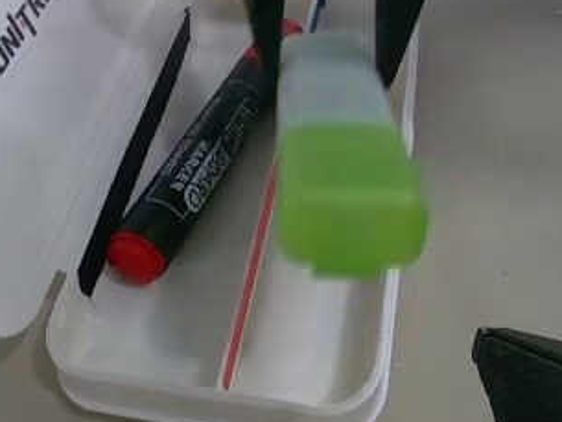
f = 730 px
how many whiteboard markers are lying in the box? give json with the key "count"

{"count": 1}

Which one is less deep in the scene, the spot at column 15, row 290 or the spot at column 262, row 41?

the spot at column 15, row 290

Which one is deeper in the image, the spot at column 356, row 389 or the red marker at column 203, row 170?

the red marker at column 203, row 170

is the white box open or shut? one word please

open

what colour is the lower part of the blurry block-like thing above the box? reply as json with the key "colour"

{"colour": "green"}

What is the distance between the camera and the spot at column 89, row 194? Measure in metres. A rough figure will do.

roughly 0.21 m

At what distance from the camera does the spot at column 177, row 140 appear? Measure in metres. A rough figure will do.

roughly 0.25 m

